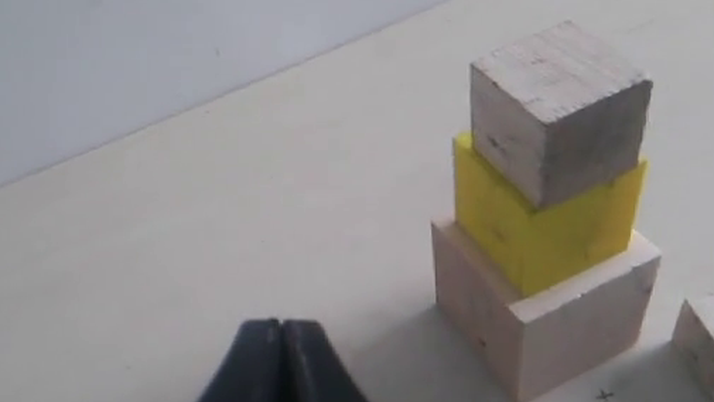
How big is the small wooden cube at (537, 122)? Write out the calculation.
Actual size ≈ 7.5 cm
Opposite edges: (477, 148), (645, 76)
Apparent size = √((645 - 477)² + (148 - 76)²) = 183 px
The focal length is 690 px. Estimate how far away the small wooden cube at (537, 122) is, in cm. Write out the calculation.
Distance = focal length × actual size / apparent size = 690 × 7.5 / 183 = 28.3 cm
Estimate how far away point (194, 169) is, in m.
0.572
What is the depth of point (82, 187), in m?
0.582
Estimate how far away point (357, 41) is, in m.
0.660
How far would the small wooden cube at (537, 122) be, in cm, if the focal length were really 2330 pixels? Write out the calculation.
Distance = focal length × actual size / apparent size = 2330 × 7.5 / 183 = 95.5 cm
